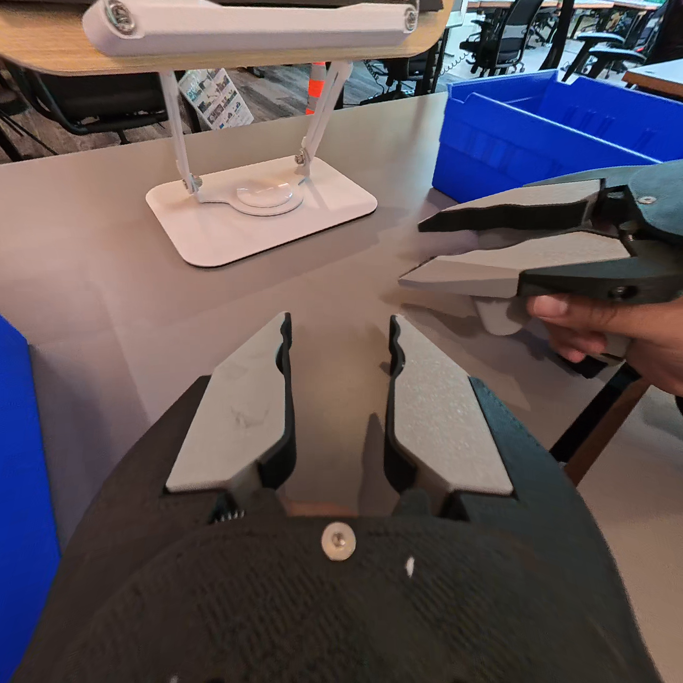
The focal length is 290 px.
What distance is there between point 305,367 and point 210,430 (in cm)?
13.0

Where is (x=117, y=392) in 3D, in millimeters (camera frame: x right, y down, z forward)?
(-144, 33, 184)

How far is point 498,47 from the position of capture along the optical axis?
2678 millimetres

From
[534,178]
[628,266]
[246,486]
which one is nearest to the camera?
[246,486]

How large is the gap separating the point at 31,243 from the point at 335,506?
349 millimetres

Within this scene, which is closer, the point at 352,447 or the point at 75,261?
the point at 352,447

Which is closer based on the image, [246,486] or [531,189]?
[246,486]

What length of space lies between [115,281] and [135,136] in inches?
111.05

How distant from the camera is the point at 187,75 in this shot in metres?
1.652

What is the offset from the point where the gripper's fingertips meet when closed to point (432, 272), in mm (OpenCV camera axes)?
(52, -24, 9)

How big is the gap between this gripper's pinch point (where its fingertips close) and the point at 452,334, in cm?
11.9

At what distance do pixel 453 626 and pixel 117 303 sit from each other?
27.8cm

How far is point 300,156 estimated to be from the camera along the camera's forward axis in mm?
346

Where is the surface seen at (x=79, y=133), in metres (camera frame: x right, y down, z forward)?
(-1.139, -0.904, 1.247)

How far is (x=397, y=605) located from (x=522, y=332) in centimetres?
24.5

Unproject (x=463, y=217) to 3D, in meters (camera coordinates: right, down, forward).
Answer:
(0.081, -0.082, 0.191)

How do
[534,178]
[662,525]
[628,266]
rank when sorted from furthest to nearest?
[534,178] → [662,525] → [628,266]

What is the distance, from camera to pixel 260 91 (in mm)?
3044

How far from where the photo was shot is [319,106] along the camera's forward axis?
0.295 meters

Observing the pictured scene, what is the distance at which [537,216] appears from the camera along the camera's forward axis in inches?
6.68

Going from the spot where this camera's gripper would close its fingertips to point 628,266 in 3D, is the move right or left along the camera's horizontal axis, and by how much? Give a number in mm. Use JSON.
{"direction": "right", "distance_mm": 117}

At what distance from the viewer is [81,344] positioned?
20.3cm

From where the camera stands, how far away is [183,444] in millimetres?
70

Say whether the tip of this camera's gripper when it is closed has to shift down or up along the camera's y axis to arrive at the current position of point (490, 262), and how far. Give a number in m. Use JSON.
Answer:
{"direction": "up", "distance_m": 0.025}

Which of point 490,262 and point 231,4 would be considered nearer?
point 490,262

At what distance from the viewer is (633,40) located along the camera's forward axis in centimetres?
364.2

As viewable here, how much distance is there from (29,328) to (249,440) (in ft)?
0.811
